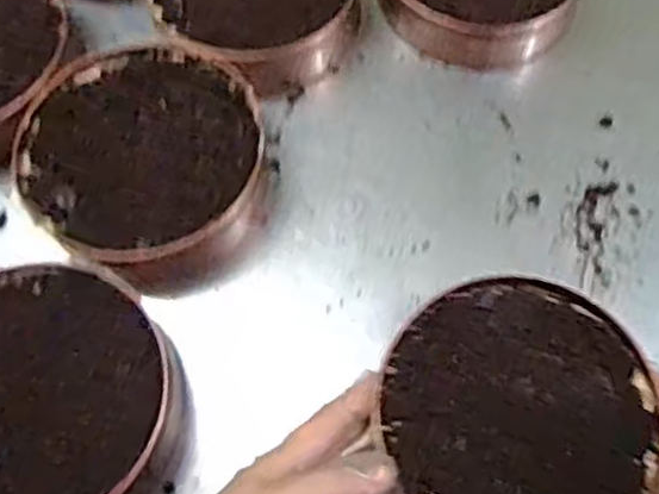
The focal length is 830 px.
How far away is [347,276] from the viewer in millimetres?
534

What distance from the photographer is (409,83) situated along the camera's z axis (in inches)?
23.25

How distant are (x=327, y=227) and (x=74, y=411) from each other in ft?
0.622

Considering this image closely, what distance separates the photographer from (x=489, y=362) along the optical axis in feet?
1.529

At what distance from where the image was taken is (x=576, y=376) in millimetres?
464

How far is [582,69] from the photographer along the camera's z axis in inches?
23.06

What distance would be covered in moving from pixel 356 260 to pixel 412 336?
9.0 cm

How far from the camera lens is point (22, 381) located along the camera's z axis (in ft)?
1.599

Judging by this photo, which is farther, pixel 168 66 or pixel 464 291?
pixel 168 66

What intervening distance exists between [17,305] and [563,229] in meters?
0.343

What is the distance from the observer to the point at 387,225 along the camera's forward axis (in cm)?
54.7

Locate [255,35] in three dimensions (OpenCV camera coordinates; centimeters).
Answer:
(-5.1, -14.7, 57.4)

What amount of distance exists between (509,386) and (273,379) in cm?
14.1

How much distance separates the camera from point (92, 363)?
0.492m

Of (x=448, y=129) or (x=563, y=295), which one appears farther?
(x=448, y=129)

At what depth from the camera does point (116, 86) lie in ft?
1.797

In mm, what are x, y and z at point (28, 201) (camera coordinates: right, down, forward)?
(-187, -28, 523)

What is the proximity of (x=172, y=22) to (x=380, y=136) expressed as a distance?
0.538 feet

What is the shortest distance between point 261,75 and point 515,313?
0.230 meters

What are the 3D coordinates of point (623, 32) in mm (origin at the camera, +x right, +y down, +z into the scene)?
(220, -160, 609)

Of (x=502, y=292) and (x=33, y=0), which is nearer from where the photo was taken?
(x=502, y=292)
